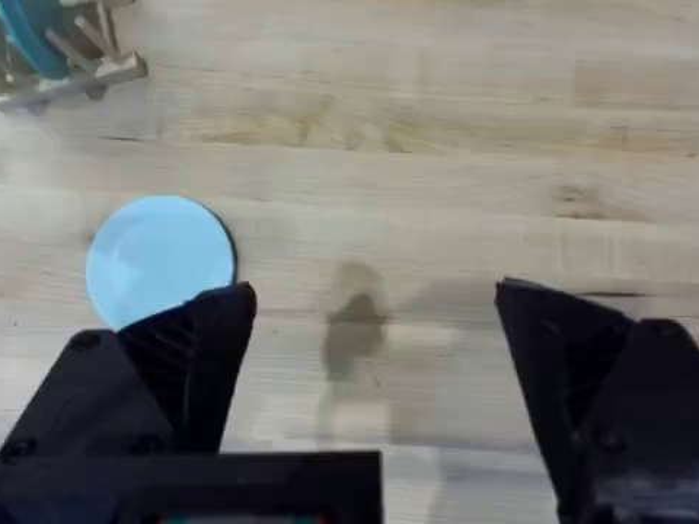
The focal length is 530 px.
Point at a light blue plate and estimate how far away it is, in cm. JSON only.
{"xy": [159, 255], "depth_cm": 41.7}
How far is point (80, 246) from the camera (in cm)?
42.4
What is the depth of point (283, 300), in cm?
41.3
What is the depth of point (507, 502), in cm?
38.8
